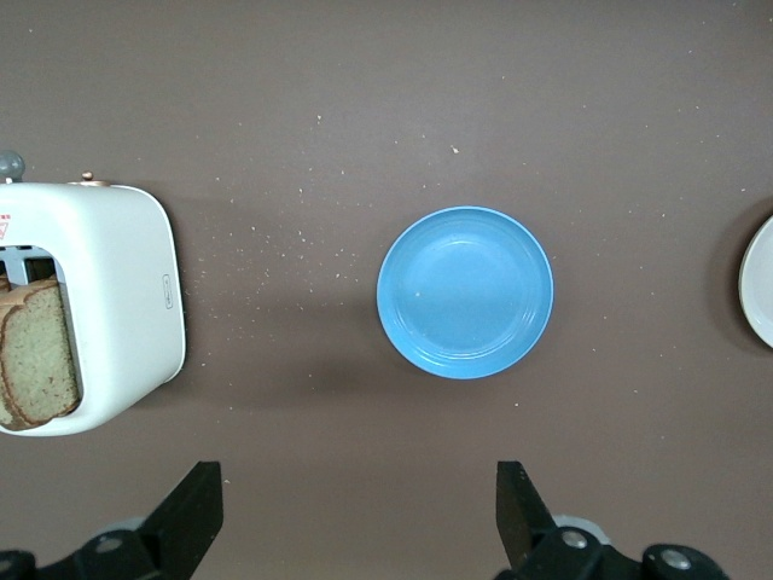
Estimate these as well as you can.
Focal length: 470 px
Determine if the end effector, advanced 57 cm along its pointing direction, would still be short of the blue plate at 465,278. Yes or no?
No
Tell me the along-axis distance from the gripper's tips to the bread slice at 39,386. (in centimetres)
19.7 cm ahead.
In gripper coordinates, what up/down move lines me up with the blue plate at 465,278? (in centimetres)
The up/down move of the end effector in its own frame that lines it up with the blue plate at 465,278 is 4.8 cm up.
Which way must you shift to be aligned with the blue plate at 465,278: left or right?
right
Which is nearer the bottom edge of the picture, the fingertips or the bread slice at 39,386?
The fingertips are closer to the bottom edge than the bread slice at 39,386.
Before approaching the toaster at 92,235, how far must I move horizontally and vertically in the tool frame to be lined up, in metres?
Aligning the claw with the toaster at 92,235 in the end effector's frame takes 0.243 m to the left and 0.093 m up.
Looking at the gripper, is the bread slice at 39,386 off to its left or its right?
Going by the photo, left.
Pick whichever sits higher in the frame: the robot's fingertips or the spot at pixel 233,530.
In the frame, the robot's fingertips appear higher than the spot at pixel 233,530.
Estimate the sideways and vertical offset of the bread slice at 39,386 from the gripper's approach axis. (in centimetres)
It's 26.5 cm to the left and 2.6 cm down.
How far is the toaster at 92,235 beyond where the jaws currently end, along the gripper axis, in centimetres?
23.8 cm ahead.
